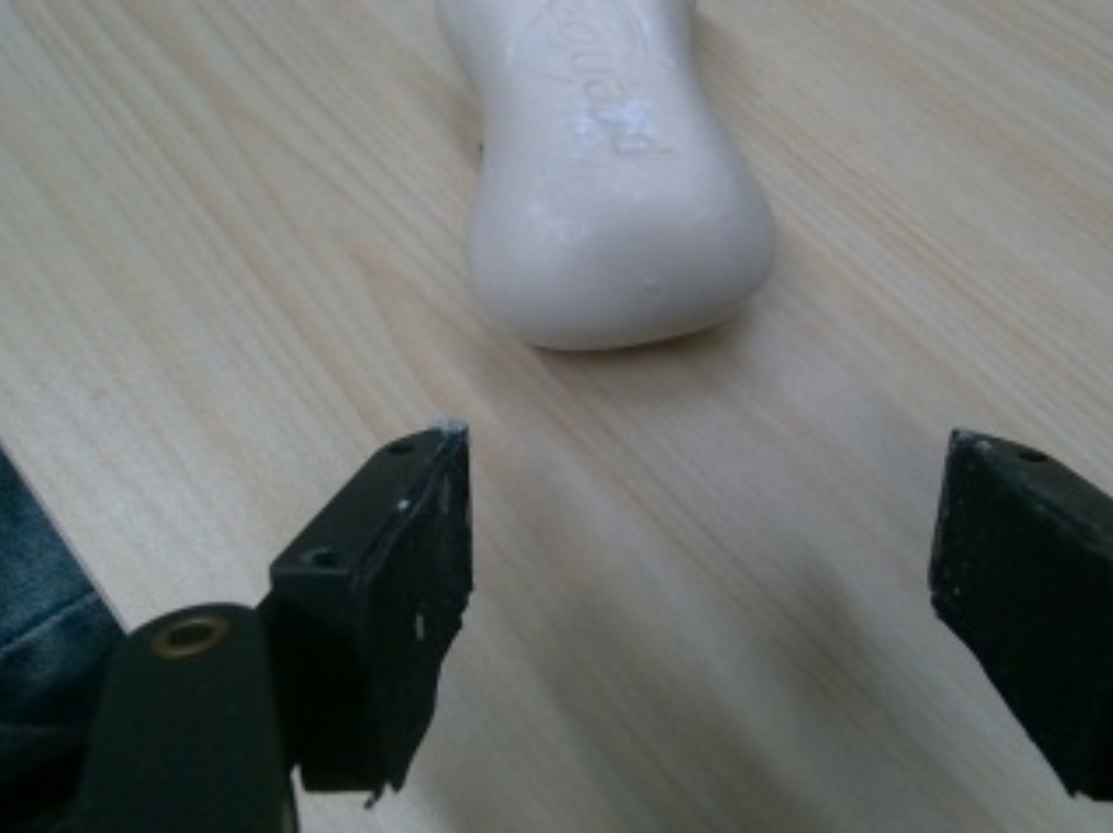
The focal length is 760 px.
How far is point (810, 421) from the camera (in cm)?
13.6
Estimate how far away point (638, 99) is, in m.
0.12
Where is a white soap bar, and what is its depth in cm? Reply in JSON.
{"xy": [621, 225], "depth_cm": 11.5}
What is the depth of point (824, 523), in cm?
12.9
